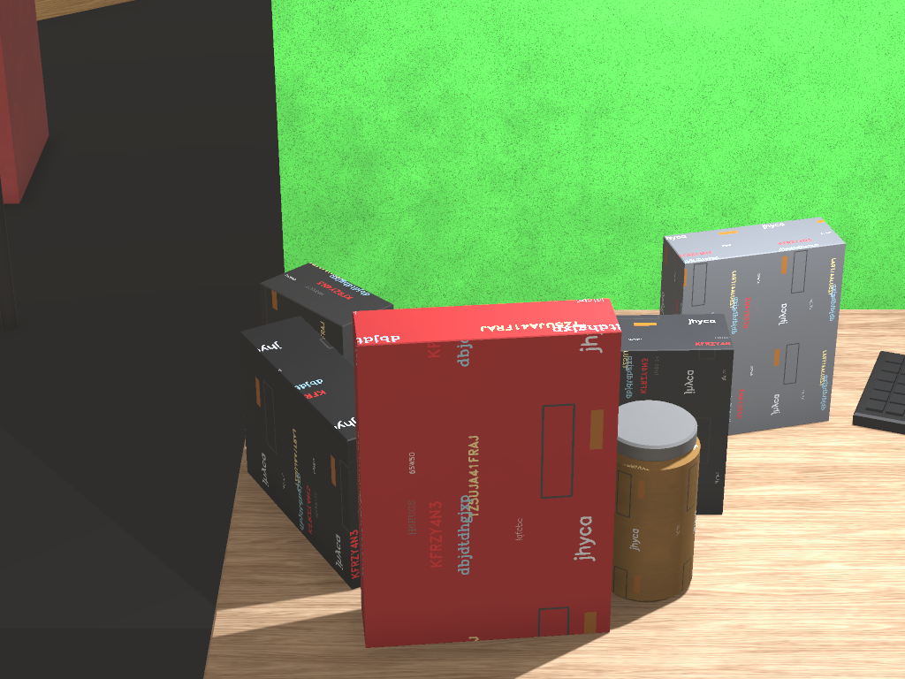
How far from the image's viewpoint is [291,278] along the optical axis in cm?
209.9

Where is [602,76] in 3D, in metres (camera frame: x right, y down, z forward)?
(0.170, -0.298, 2.393)

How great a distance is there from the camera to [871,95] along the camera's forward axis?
7.882 feet

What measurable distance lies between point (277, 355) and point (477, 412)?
27.7 centimetres

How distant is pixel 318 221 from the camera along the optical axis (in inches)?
97.80

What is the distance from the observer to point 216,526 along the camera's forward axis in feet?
10.289

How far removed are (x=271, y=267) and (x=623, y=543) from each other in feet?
7.297

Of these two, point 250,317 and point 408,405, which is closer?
point 408,405

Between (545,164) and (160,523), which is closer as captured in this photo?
(545,164)

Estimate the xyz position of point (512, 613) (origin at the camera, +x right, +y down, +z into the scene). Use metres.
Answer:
(0.048, 0.219, 1.692)

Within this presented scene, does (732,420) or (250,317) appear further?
(250,317)

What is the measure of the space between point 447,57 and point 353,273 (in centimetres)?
29.7

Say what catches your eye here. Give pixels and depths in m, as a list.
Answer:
- box [486, 469]: 1.623 m

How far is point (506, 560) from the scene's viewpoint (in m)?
1.666

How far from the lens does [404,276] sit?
2519 millimetres

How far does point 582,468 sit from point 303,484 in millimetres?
286

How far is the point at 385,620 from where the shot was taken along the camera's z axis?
5.520 ft

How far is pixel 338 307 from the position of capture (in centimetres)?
204.5
